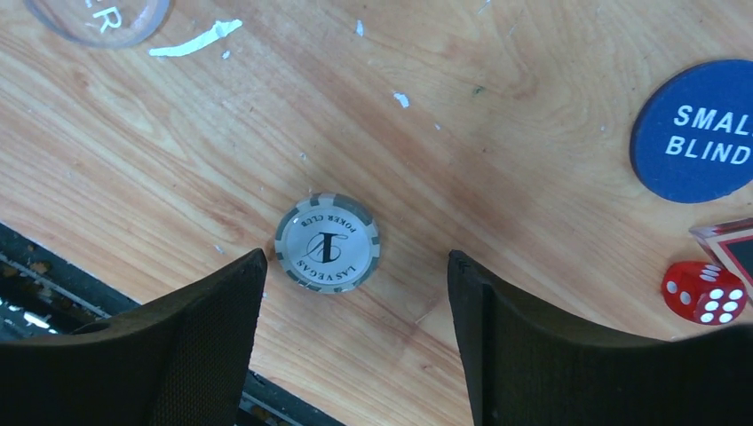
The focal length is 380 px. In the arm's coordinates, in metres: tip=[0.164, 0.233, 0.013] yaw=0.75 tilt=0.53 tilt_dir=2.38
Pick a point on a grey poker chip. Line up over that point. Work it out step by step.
Grey poker chip: at (328, 248)
Spot straight below the gripper: (357, 260)
Offset right in the picture ≈ -0.010 m
Offset up in the picture ≈ 0.007 m
Picture right, in the arm's axes = (cos(yaw), sin(yaw)) = (cos(0.75), sin(0.75)) = (0.732, 0.682)
Picture up, in the arm's axes = (-sin(yaw), cos(yaw)) = (-0.682, 0.732)
Move = offset right × picture right + offset up × picture up = -0.010 × (0.732, 0.682) + 0.007 × (-0.682, 0.732) = (-0.012, -0.002) m
New position = tip + move = (0.164, 0.233) + (-0.012, -0.002) = (0.152, 0.231) m
Length of the move = √((-0.012)² + (-0.002)²) = 0.012 m
Lined up before moving (within 0.02 m)? 0.012 < 0.02, so yes
